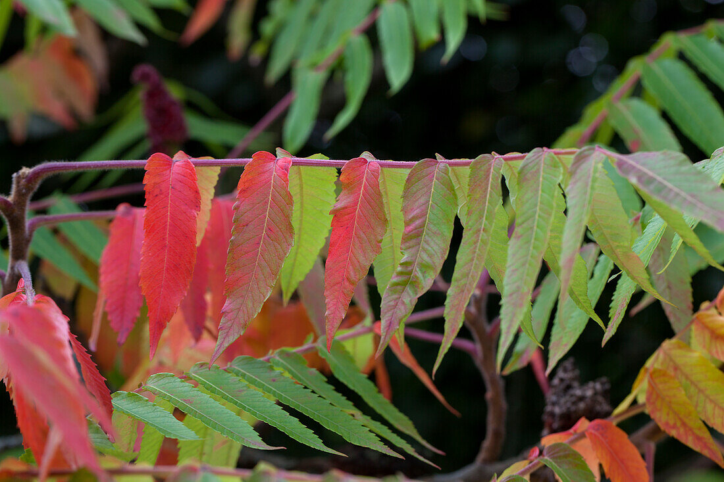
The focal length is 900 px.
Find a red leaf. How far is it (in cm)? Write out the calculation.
Pixel: (256, 242)
Edges: (216, 358), (275, 157)
Size in pixels = √((275 − 216)² + (358 − 157)²) = 209 px
Real size ≈ 9.5 cm
Depth = focal length × real size ÷ size in pixels = 900 × 9.5 ÷ 209 = 40.9 cm
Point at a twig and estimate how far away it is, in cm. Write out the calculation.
Pixel: (66, 218)
Edges: (27, 223), (115, 212)
Size in pixels = √((115 − 27)² + (223 − 212)²) = 89 px
Real size ≈ 5.0 cm
Depth = focal length × real size ÷ size in pixels = 900 × 5.0 ÷ 89 = 50.6 cm
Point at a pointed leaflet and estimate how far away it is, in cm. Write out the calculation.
Pixel: (528, 239)
Edges: (499, 365), (545, 152)
Size in pixels = √((545 − 499)² + (365 − 152)²) = 218 px
Real size ≈ 8.8 cm
Depth = focal length × real size ÷ size in pixels = 900 × 8.8 ÷ 218 = 36.3 cm
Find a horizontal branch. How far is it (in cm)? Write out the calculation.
Pixel: (238, 162)
Edges: (29, 171), (572, 153)
Size in pixels = √((572 − 29)² + (171 − 153)²) = 543 px
Real size ≈ 26.4 cm
Depth = focal length × real size ÷ size in pixels = 900 × 26.4 ÷ 543 = 43.8 cm
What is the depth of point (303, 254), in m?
0.452
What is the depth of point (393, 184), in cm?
43.4
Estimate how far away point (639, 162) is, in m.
0.361
